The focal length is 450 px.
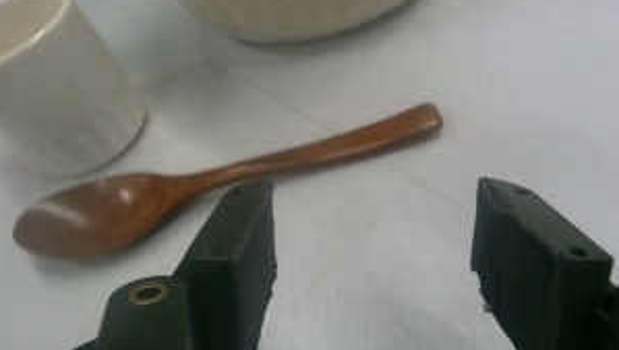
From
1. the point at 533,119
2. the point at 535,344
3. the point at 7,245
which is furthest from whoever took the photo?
the point at 7,245

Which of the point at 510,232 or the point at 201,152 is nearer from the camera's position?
the point at 510,232

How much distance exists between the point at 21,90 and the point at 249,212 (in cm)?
15.1

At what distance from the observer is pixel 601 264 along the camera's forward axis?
0.064 metres

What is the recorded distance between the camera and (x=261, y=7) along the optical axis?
8.60 inches

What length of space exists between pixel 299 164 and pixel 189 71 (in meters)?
0.111

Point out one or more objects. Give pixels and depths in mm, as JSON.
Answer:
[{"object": "spoon", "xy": [208, 183], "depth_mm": 201}]

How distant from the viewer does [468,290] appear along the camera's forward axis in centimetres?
14.7

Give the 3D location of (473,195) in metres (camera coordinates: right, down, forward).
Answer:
(0.063, 0.008, 0.168)

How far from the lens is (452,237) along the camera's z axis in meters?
0.160

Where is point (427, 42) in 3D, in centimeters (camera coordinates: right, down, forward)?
(6.1, -6.8, 22.9)

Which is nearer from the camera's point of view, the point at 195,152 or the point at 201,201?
the point at 201,201

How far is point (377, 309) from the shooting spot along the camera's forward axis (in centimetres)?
15.1

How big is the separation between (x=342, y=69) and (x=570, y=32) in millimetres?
111

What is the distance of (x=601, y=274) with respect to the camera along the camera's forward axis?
65 millimetres

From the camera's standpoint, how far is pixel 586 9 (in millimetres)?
215

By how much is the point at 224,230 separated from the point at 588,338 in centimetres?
6.2

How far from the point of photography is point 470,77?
206 millimetres
